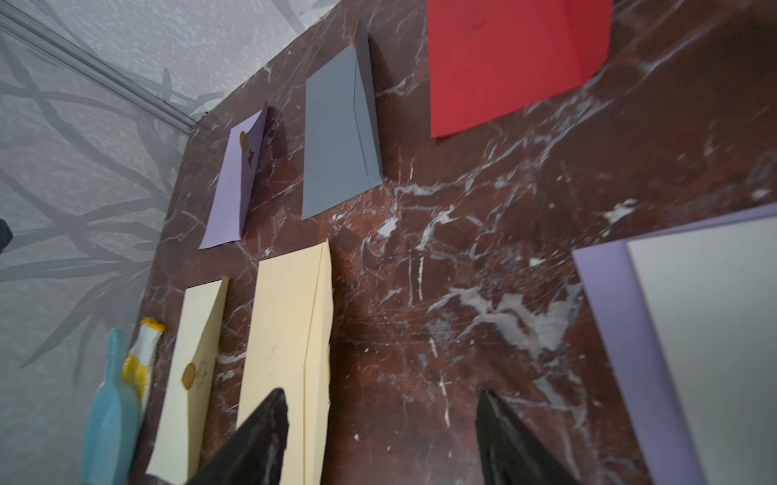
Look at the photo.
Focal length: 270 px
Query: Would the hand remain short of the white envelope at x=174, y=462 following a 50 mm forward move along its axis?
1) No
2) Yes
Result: 2) Yes
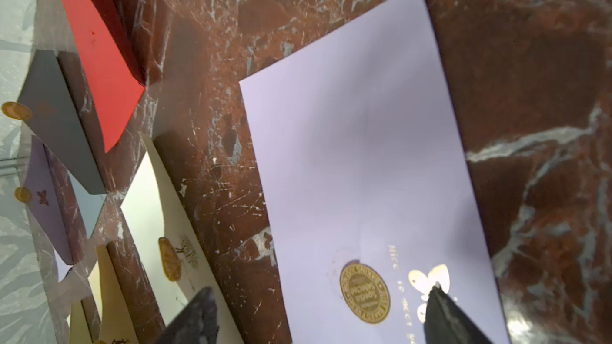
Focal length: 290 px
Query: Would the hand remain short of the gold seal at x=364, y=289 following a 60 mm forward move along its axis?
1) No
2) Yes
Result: 1) No
